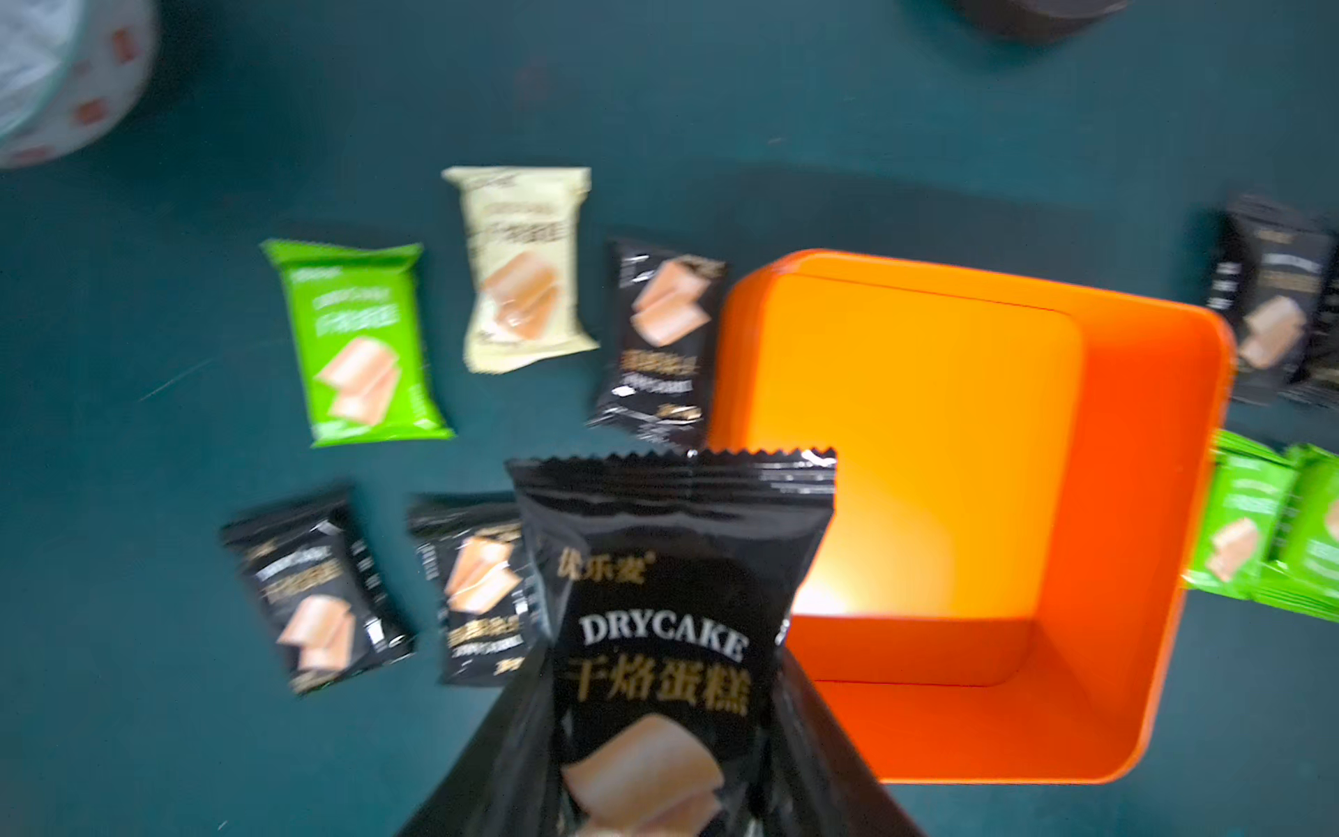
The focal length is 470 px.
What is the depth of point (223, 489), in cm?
20.2
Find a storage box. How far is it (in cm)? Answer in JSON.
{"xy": [1015, 408], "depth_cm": 22.1}
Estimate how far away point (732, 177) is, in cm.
20.4
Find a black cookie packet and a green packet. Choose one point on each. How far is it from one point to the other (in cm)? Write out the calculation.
Black cookie packet: at (309, 568), depth ≈ 19.3 cm
Green packet: at (346, 289), depth ≈ 18.5 cm
Offset in the image plane ≈ 10.8 cm
Depth offset = 19.3 - 18.5 = 0.8 cm
Total distance = sqrt(offset in the image plane^2 + depth offset^2) = sqrt(10.8^2 + 0.8^2) = 10.8 cm
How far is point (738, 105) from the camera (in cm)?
20.1
